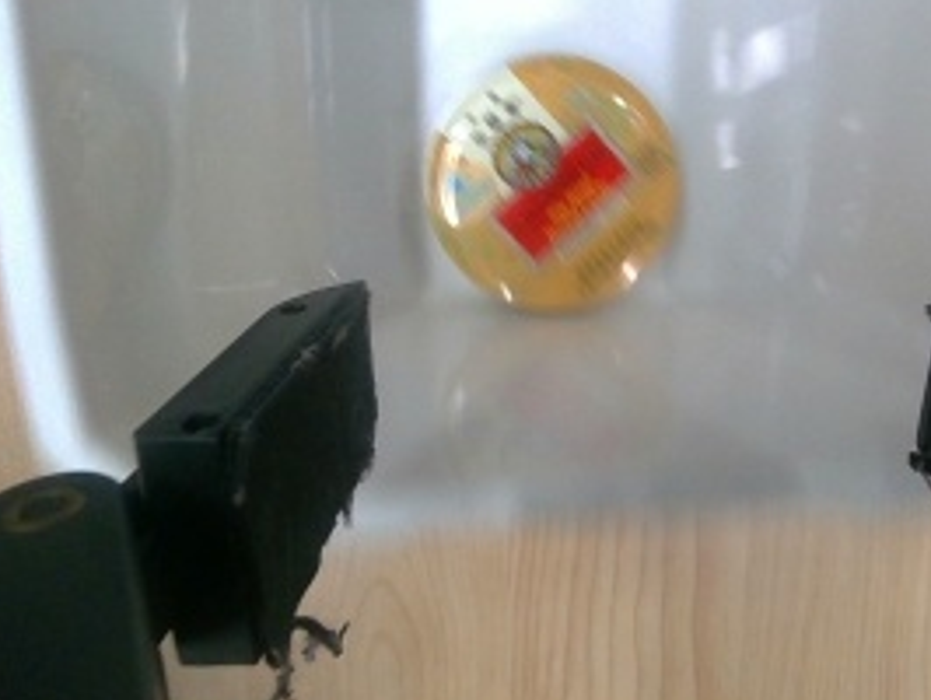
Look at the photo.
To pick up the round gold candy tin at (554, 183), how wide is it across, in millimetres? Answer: about 68 mm
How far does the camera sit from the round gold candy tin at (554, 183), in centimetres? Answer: about 20.6 cm
